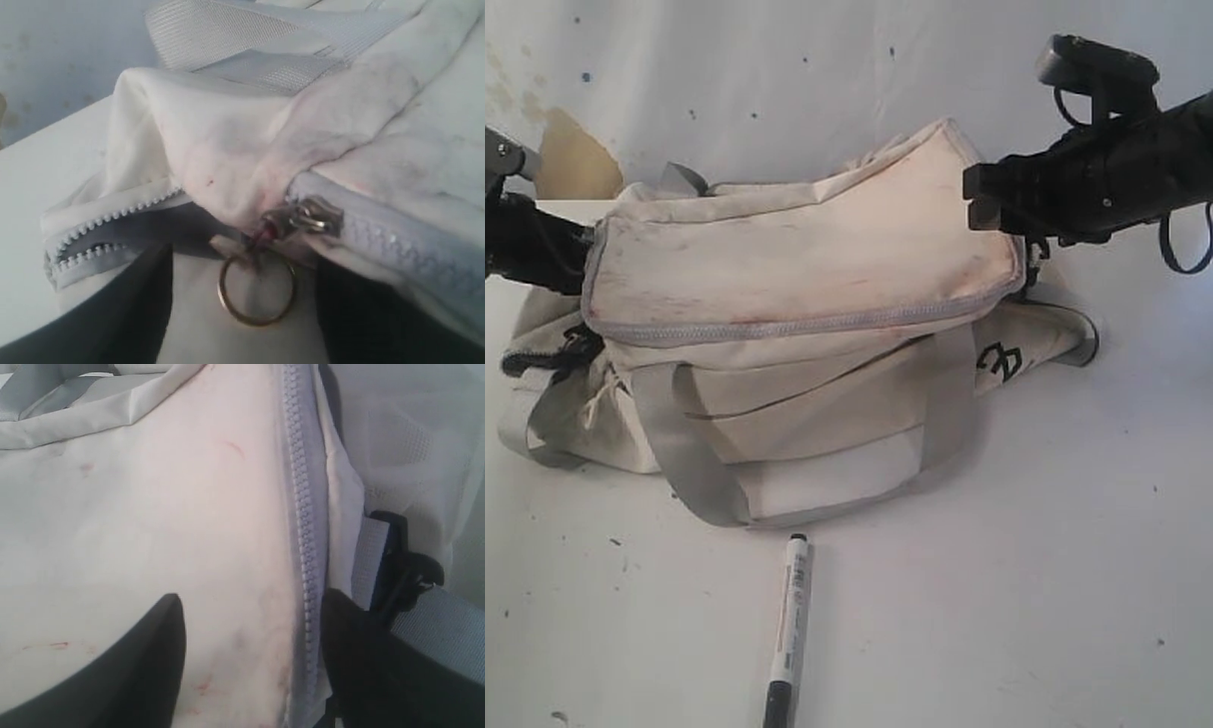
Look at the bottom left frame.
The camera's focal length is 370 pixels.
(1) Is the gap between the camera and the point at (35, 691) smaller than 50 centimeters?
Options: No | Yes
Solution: Yes
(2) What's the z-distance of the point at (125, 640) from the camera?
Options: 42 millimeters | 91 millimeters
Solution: 91 millimeters
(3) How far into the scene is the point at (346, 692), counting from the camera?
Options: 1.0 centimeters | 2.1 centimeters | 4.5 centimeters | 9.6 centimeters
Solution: 9.6 centimeters
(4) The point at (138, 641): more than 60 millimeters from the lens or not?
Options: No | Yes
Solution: Yes
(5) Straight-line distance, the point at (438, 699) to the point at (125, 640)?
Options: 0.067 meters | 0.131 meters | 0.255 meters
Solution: 0.067 meters
